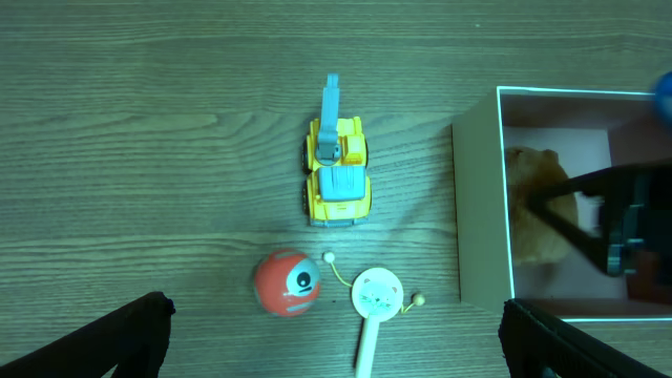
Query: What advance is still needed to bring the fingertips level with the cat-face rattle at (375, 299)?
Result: 17.8 cm
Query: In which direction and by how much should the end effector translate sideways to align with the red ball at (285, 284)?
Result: left by 4.1 cm
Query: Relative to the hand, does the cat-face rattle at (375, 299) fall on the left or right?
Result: right
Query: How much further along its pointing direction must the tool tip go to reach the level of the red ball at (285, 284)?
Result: 14.4 cm
